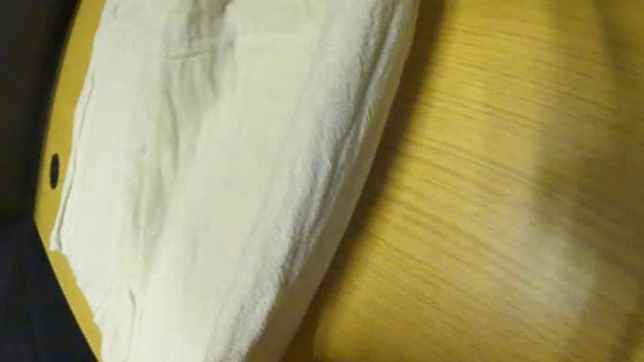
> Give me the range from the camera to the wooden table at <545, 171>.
4 in.
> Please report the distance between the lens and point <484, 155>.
5 in.
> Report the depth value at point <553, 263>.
4 in.
